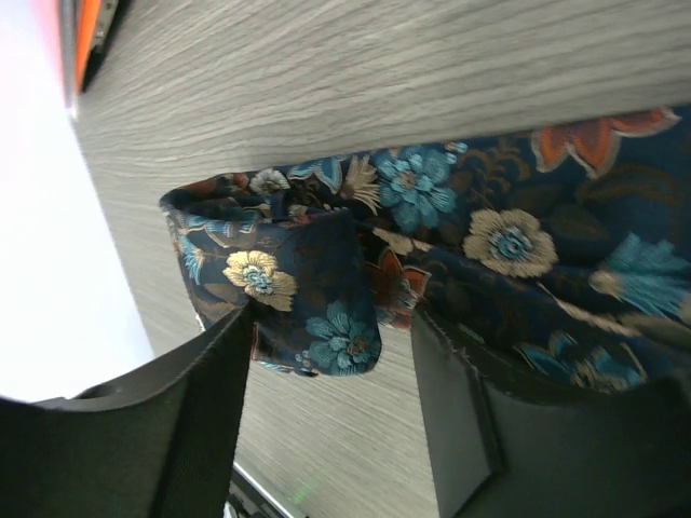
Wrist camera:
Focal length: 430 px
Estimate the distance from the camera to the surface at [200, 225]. 0.141 m
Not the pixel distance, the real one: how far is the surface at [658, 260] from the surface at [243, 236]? 0.105 m
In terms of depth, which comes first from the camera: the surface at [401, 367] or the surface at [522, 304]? the surface at [522, 304]
